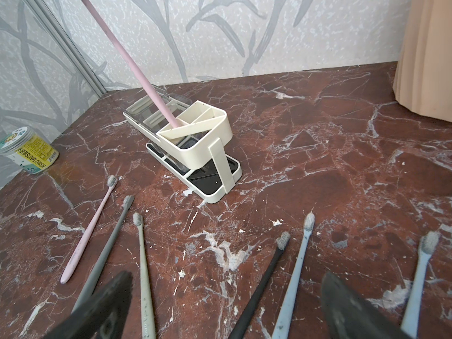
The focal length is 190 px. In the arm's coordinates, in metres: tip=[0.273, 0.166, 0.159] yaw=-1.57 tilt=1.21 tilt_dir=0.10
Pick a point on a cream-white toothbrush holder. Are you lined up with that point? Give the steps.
Cream-white toothbrush holder: pixel (194, 147)
Where the gripper would land if lowered vertically: (262, 320)
Offset right in the picture ≈ -0.049 m
Offset up in the picture ≈ 0.148 m
Picture right, in the arm's axes = (cos(yaw), sin(yaw)) = (cos(-1.57), sin(-1.57)) = (0.001, -1.000)
Picture up, in the arm's axes = (-sin(yaw), cos(yaw)) = (1.000, 0.001)
Move = offset right × picture right + offset up × picture up = -0.049 × (0.001, -1.000) + 0.148 × (1.000, 0.001) = (0.148, 0.049) m
New position = tip + move = (0.273, 0.166) + (0.148, 0.049) = (0.421, 0.215) m
Distance to move = √(0.148² + 0.049²) = 0.156 m
Lined up (within 0.02 m)? 0.156 ≥ 0.02, so no
